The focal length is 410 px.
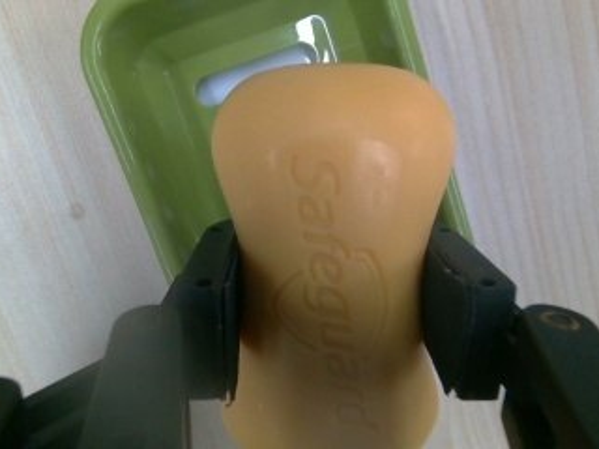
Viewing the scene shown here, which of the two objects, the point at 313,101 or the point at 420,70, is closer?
the point at 313,101

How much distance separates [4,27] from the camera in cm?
14.1

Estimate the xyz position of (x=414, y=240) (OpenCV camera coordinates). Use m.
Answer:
(0.020, 0.003, 0.073)

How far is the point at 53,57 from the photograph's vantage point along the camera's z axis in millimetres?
143

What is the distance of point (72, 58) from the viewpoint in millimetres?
144

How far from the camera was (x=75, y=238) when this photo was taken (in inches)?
6.01

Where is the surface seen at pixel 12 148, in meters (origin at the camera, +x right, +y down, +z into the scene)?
(-0.106, -0.028, 0.147)

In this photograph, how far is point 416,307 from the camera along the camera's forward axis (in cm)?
7.8

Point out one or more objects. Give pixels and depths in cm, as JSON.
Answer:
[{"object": "green dish", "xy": [131, 113], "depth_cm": 12.0}, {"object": "soap bar", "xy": [334, 253], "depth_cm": 6.8}]

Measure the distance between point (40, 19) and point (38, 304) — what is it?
0.346 ft

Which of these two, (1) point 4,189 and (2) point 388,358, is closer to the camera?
(2) point 388,358

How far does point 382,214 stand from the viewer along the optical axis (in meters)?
0.067

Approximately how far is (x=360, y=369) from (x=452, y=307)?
0.019 meters

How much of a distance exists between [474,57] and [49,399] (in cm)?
16.4

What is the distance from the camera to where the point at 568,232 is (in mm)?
166

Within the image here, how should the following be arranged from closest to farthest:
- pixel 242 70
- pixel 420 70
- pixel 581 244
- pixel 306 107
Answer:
pixel 306 107 → pixel 420 70 → pixel 242 70 → pixel 581 244

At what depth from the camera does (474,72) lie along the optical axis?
15.3 centimetres

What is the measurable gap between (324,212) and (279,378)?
1.30 inches
